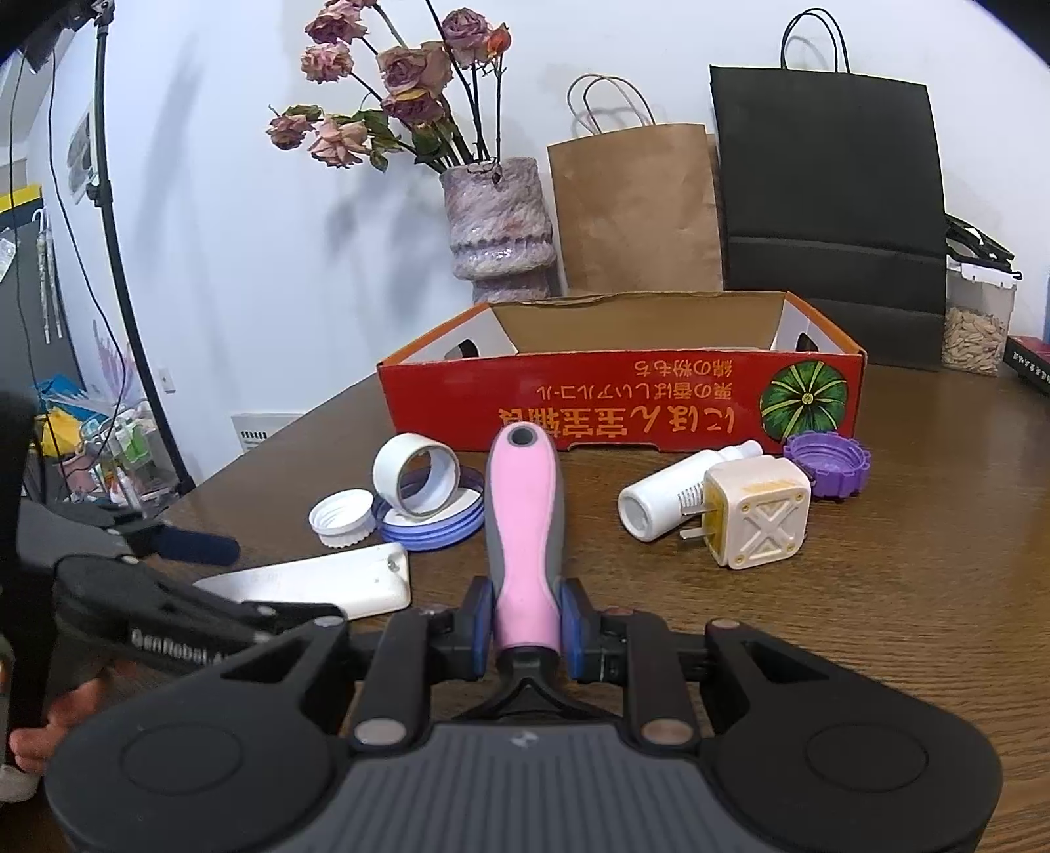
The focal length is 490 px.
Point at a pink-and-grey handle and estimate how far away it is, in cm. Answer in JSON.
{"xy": [523, 484], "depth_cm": 16.3}
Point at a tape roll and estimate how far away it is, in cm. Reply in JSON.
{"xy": [424, 502], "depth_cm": 26.8}
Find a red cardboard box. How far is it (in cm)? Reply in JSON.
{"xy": [669, 371], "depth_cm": 28.1}
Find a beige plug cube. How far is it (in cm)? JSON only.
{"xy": [756, 502], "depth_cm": 19.1}
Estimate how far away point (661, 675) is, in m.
0.07
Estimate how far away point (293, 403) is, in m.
1.03
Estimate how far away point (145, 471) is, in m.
1.35
